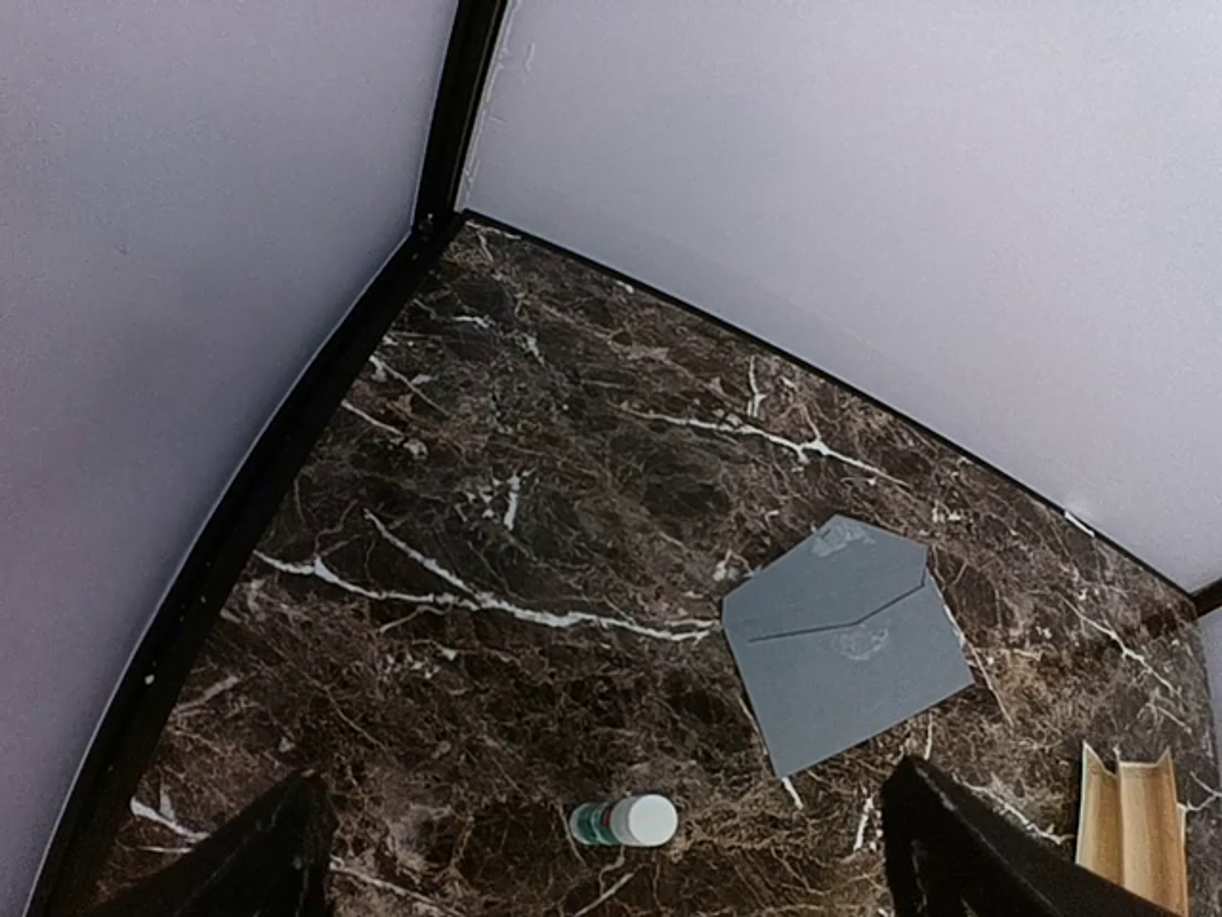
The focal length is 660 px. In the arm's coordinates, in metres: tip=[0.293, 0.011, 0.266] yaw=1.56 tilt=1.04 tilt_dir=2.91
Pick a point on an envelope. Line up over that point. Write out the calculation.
Envelope: at (842, 635)
Where the gripper would land: (435, 828)
Gap right in the image ≈ 0.276 m
Gap up in the image ≈ 0.130 m
Image right, in the arm's axes = (cos(yaw), sin(yaw)) = (cos(1.56), sin(1.56)) = (0.011, 1.000)
Image up, in the arm's axes = (-sin(yaw), cos(yaw)) = (-1.000, 0.011)
Move = gap right × image right + gap up × image up = 0.276 × (0.011, 1.000) + 0.130 × (-1.000, 0.011) = (-0.127, 0.277) m
Target = tip + move = (0.293, 0.011) + (-0.127, 0.277) = (0.166, 0.288) m
Length of the move = √((-0.127)² + 0.277²) = 0.305 m
Already lined up (within 0.02 m)? 0.305 ≥ 0.02, so no
